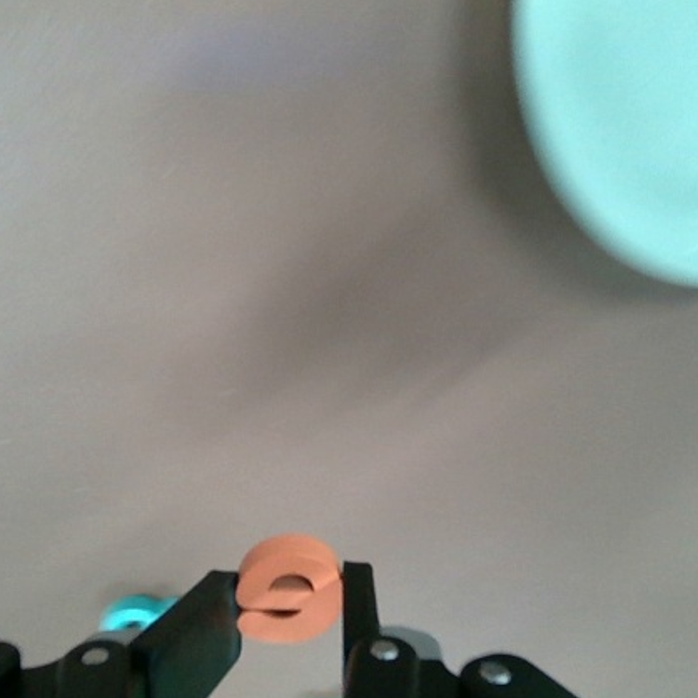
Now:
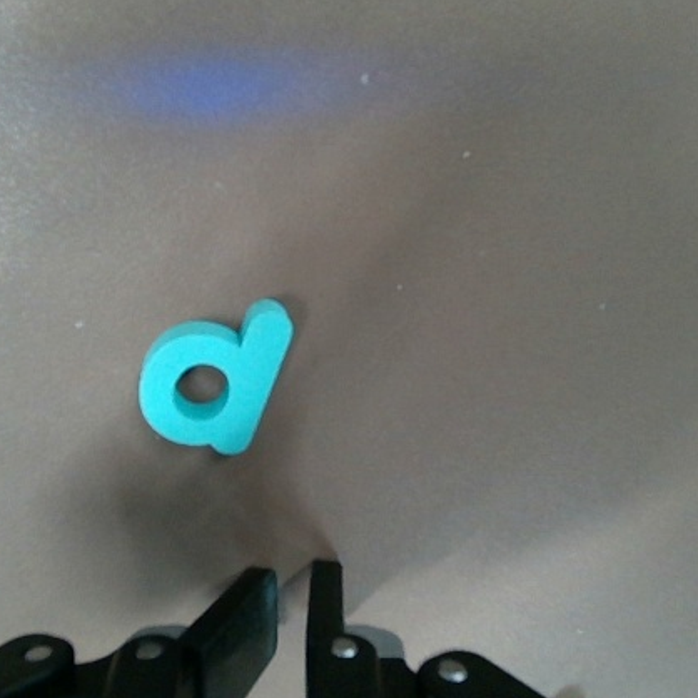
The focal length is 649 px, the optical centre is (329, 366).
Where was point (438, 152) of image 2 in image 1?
[264, 421]
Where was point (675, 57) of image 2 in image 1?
[382, 384]
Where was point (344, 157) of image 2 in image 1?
[217, 422]
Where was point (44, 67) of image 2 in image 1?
[78, 384]
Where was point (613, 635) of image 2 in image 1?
hidden
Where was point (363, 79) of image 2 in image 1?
[227, 391]
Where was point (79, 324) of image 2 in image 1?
[82, 488]
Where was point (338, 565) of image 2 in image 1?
on the gripper
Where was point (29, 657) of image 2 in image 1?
on the gripper
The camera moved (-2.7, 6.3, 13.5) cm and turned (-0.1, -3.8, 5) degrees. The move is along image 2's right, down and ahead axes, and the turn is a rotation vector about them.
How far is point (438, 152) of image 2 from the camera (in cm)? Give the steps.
Match in image 1: (264, 421)
Lens distortion: small
With the camera's turn undone = (264, 421) rotated by (0.1, 3.8, -5) degrees = (312, 423)
Disparity in y = 423 - 152 = 271 px
Pixels from centre = 423 - 366 = 57 px
Depth = (focal length * move down - pixels from centre * move ahead) / disparity = (649 * 6.3 - 57 * 13.5) / 271 = (4088.7 - 769.5) / 271 = 3319.2 / 271 = 12.2 cm
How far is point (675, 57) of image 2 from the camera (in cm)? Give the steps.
Match in image 1: (382, 384)
Lens distortion: small
With the camera's turn undone = (382, 384) rotated by (0.1, 3.8, -5) degrees = (427, 376)
Disparity in y = 376 - 57 = 319 px
Pixels from centre = 376 - 366 = 10 px
Depth = (focal length * move down - pixels from centre * move ahead) / disparity = (649 * 6.3 - 10 * 13.5) / 319 = (4088.7 - 135) / 319 = 3953.7 / 319 = 12.4 cm
